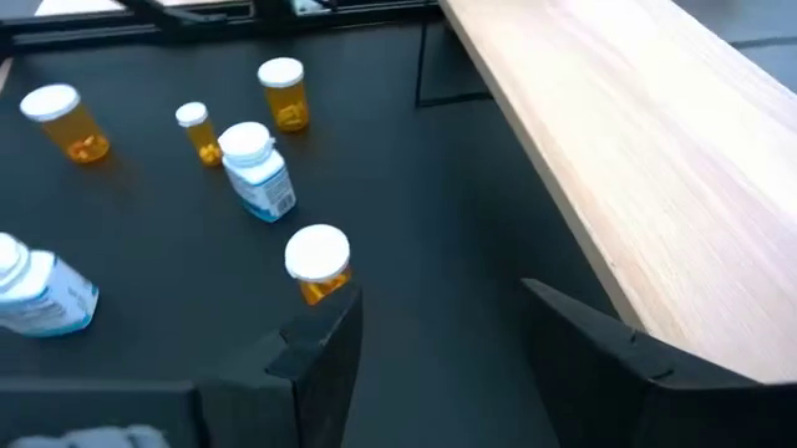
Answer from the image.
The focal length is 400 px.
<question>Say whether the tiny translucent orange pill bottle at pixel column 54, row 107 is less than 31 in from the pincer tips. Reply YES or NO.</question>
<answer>YES</answer>
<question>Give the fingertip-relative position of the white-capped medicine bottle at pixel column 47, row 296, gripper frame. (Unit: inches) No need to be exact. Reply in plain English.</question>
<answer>10 in left, 3 in down and 6 in forward to reach the white-capped medicine bottle at pixel column 47, row 296.</answer>
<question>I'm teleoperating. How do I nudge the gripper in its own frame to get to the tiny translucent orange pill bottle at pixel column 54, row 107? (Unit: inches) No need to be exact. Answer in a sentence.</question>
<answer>The hand-frame displacement from the fingertips to the tiny translucent orange pill bottle at pixel column 54, row 107 is 13 in left, 1 in up and 12 in forward.</answer>
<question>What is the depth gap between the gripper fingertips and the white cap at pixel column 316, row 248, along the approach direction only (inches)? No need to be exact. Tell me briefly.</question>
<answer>6 in ahead.</answer>
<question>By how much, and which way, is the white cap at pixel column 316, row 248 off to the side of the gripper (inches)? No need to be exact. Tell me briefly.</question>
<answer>Approximately 3 in left.</answer>
